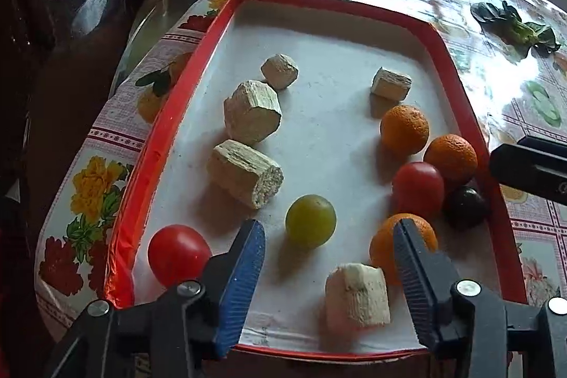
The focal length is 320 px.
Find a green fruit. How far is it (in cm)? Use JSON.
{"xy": [310, 219], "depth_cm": 15.0}
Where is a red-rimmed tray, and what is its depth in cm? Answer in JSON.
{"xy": [324, 143], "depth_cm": 21.3}
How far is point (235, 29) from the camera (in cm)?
27.0
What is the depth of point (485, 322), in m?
0.06
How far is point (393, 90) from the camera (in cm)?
24.5
